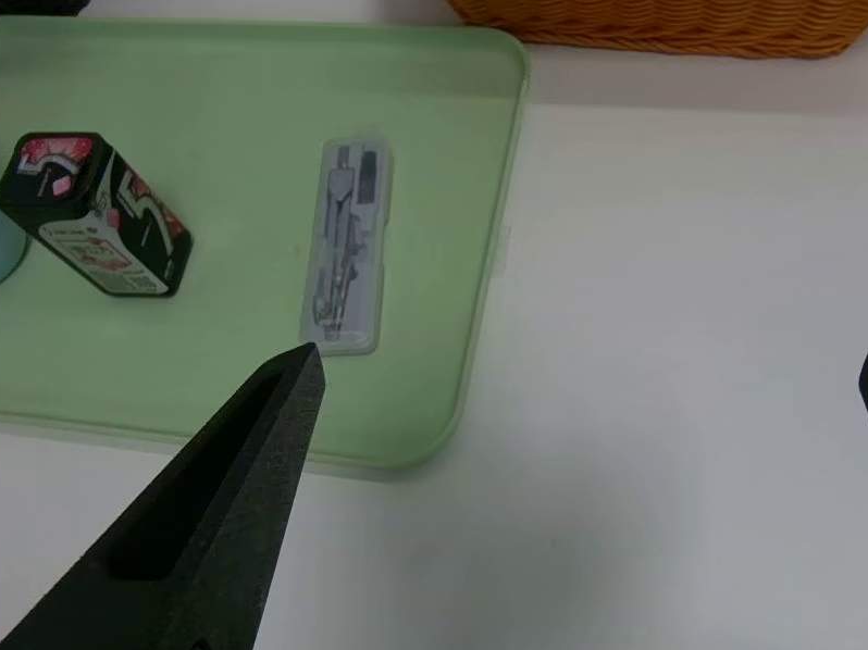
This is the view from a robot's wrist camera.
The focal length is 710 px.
A grasp on the black drink carton requires a jaw opening of about 5.3 centimeters.
From the viewpoint of this photo, the black drink carton is 30.4 centimeters away.
Measured from the camera, the flat grey cutlery packet is 35.5 centimeters away.
